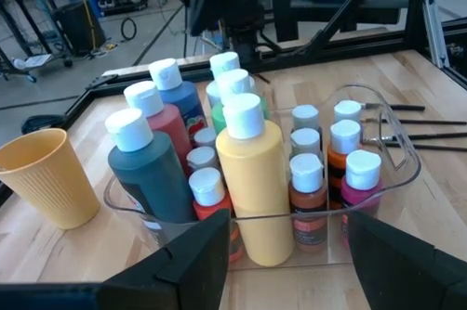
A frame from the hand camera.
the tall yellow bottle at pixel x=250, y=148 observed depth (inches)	8.1
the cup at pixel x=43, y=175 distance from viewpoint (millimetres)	309
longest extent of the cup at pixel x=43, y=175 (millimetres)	118
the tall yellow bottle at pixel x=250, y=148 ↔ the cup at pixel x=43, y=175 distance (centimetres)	24.3
